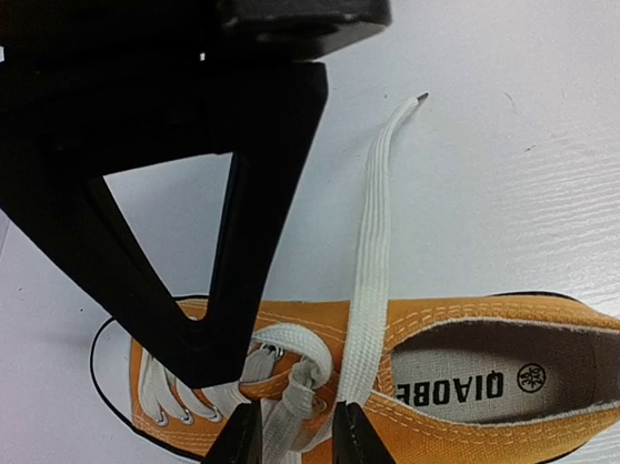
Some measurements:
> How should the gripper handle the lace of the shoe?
It should grasp the lace gently near its free end and pull slowly so as not to tighten the knot.
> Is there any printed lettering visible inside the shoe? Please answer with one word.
Yes
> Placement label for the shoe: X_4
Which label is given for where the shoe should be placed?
The label is X_4.
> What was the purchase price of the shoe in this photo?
The purchase price of the shoe cannot be determined from the photo.
> Which object lies further away from the lens, the spot at pixel x=476, y=62 or the orange shoe at x=489, y=436?
The spot at pixel x=476, y=62 sits farther back.
